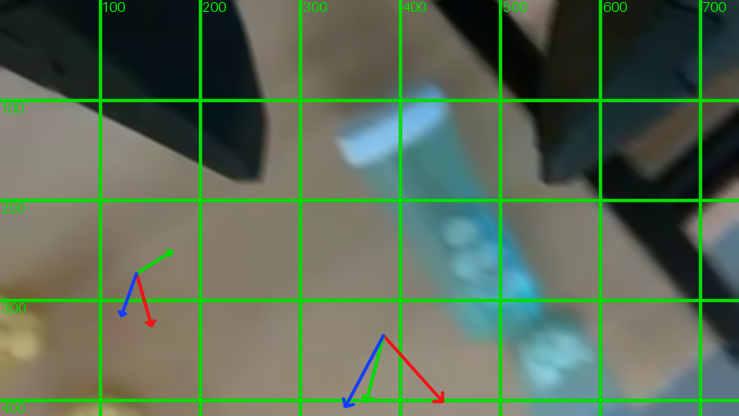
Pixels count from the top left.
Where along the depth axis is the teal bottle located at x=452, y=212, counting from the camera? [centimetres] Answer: 18.0
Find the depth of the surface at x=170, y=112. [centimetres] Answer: 8.5
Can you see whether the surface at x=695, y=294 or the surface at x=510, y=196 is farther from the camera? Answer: surface at x=510, y=196
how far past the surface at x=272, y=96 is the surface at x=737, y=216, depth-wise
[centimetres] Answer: 13.8
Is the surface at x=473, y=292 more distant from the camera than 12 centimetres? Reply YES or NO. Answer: YES
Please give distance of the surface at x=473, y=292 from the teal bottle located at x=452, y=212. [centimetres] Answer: 2.2
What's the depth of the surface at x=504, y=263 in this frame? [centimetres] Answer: 18.2
